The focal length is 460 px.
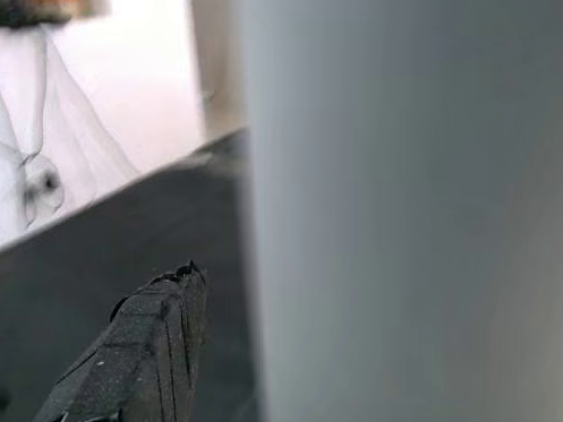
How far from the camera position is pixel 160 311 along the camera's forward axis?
7.8 centimetres

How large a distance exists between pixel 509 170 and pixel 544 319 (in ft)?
0.049

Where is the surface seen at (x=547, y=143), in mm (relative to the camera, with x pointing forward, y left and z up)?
(31, -18, 5)

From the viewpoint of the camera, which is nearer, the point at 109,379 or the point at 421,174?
the point at 421,174

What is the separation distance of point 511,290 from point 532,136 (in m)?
0.012

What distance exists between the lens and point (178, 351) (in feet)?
0.266

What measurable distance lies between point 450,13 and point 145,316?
0.066 m

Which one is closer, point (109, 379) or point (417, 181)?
point (417, 181)

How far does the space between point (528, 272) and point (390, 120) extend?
0.016 meters

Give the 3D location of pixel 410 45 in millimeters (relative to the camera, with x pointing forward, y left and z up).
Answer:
(31, -9, 11)

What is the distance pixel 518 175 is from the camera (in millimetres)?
32

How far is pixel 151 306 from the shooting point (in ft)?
0.264

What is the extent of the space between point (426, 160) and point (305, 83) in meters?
0.011

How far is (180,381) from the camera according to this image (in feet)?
0.268

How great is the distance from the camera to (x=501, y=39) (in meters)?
0.029

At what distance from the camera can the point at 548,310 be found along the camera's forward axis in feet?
0.123

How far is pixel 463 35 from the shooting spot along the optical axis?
0.097ft

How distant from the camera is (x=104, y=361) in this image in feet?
0.222

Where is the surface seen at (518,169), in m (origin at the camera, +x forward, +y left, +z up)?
(0.032, -0.017, 0.003)

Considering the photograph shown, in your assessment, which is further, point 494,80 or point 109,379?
point 109,379
